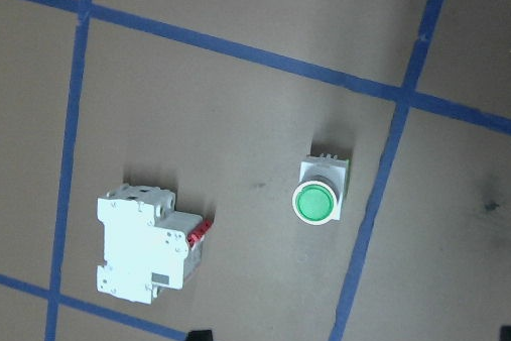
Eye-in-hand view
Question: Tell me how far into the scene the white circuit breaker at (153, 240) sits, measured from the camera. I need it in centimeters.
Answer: 32.7 centimeters

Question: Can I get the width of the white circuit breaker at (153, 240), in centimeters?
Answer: 6.8 centimeters

